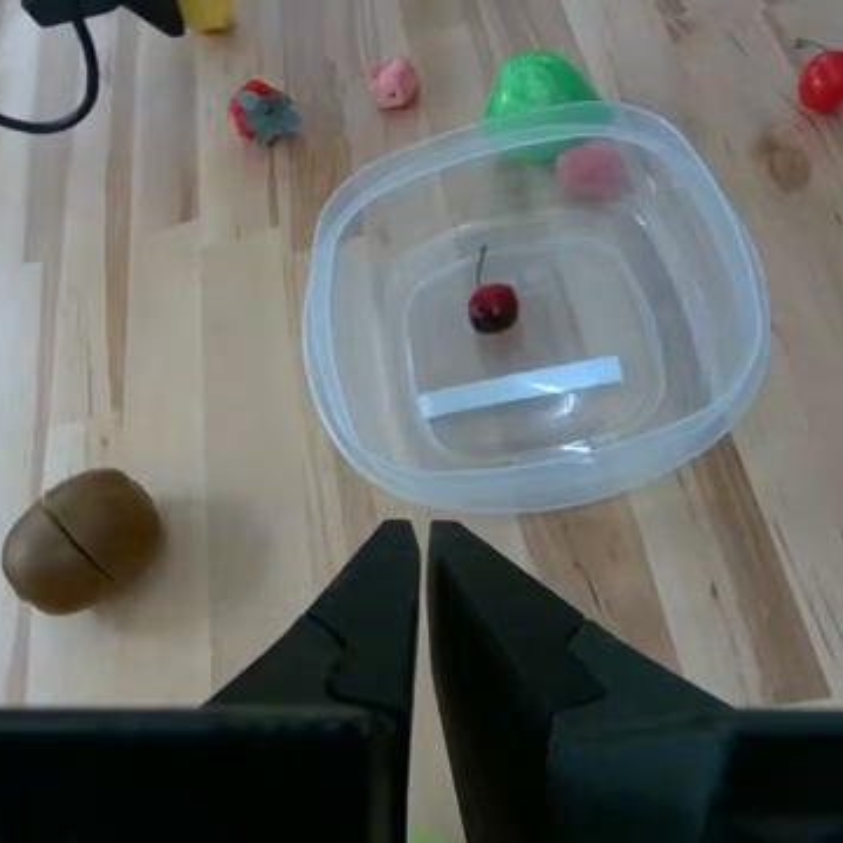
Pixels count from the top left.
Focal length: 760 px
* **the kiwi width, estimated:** 62 millimetres
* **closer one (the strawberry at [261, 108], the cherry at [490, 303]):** the cherry
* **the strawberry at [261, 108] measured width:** 34 millimetres
